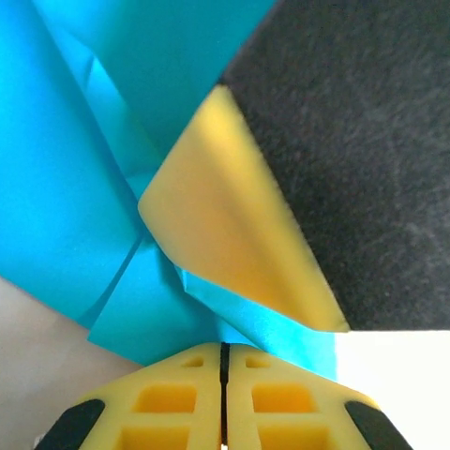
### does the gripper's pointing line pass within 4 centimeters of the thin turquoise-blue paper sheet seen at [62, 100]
No.

